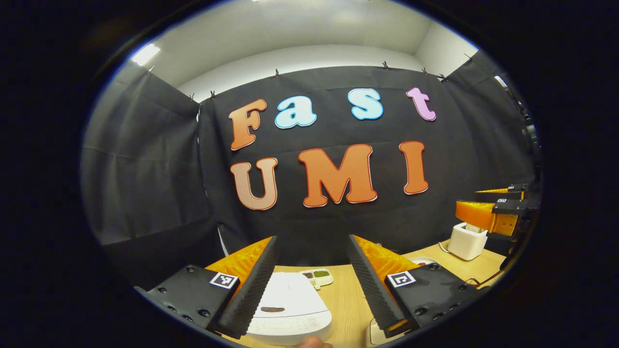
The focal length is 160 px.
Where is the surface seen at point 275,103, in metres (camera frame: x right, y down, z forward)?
(-0.206, -0.497, 0.827)

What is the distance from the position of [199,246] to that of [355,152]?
1.057 meters

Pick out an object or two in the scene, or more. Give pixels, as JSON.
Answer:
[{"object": "wooden table", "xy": [346, 299]}, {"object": "dark button strip", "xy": [272, 309]}]

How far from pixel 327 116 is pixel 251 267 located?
795mm

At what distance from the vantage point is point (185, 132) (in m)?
0.787

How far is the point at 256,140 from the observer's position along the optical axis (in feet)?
2.753

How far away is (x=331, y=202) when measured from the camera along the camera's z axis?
2.349 feet

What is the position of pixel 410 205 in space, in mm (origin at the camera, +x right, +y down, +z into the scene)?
(478, 158, 613)

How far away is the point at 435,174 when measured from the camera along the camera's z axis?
57.4cm

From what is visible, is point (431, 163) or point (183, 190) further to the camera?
point (183, 190)

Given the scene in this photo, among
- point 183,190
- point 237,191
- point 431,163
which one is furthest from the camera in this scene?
point 237,191

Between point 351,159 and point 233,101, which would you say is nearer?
point 351,159

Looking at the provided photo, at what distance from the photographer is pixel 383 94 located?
682mm

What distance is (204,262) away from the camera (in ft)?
2.136

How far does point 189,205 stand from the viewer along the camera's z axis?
2.241 ft

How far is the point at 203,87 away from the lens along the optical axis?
1.007 meters

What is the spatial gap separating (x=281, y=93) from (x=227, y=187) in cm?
77.6

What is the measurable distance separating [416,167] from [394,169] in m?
0.113
